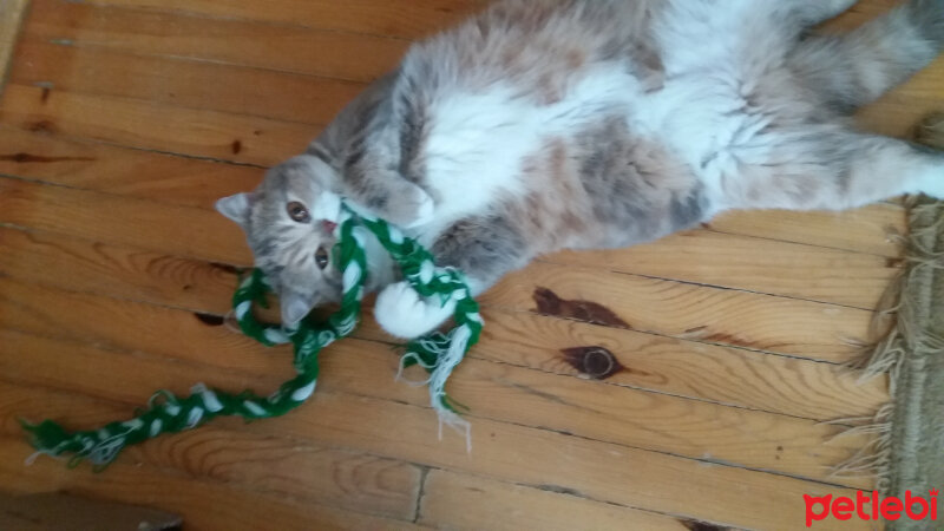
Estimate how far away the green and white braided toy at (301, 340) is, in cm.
60.7
